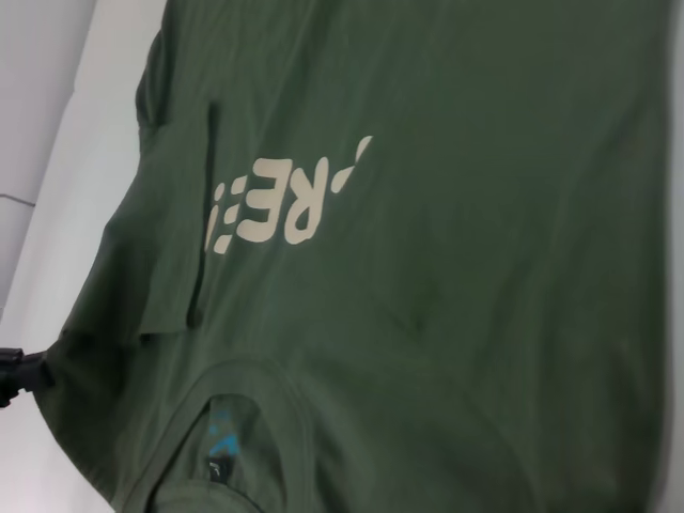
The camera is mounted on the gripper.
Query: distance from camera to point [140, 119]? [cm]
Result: about 58.2 cm
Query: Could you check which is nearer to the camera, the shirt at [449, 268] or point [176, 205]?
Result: the shirt at [449, 268]
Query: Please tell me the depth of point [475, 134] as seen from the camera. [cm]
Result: about 28.5 cm
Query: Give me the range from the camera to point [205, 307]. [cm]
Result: about 43.4 cm
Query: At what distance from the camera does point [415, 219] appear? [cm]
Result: about 30.0 cm
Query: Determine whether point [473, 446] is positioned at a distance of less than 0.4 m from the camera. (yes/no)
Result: yes
